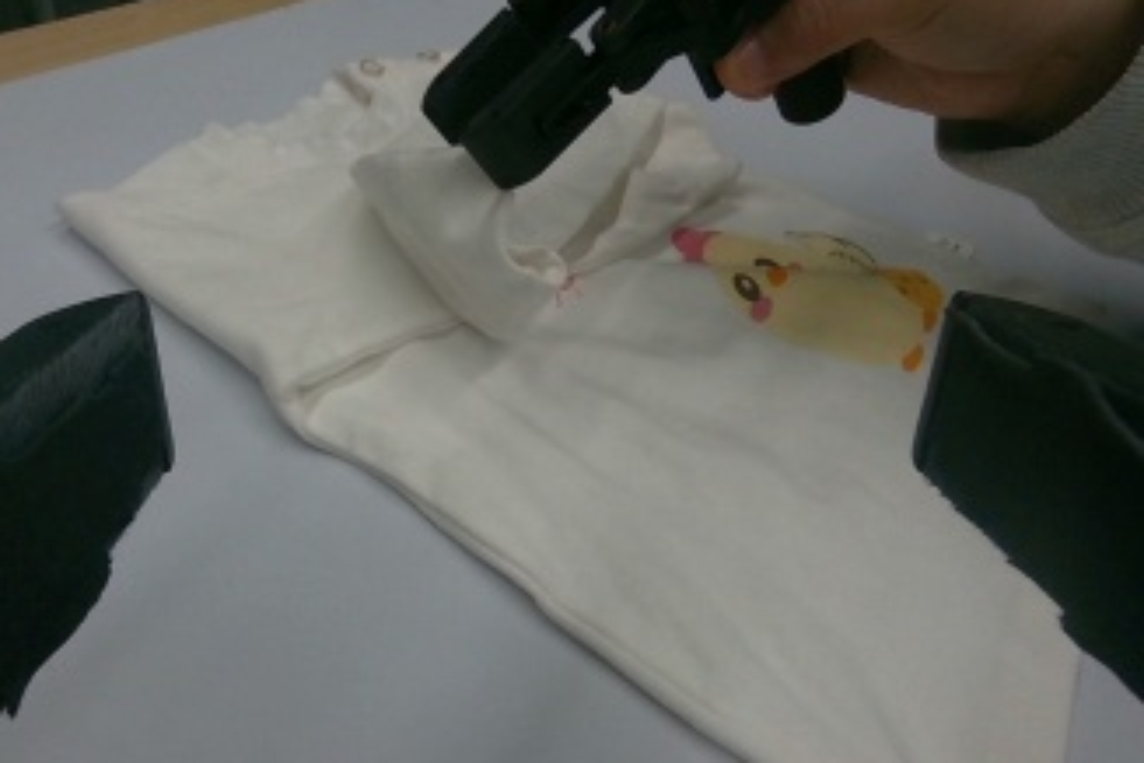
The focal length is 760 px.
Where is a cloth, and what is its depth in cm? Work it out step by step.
Position in the image: (606, 351)
Opposite edges: (312, 99), (1076, 667)
Size in the image = √((1076 − 312)² + (667 − 99)²) = 952 px
True size ≈ 35.3 cm
Distance = focal length × true size / size in the image = 760 × 35.3 / 952 = 28.2 cm
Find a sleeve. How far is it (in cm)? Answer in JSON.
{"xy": [1121, 176], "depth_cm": 24.2}
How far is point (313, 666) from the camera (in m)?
0.172
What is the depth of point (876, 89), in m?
0.250
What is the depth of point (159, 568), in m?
0.184
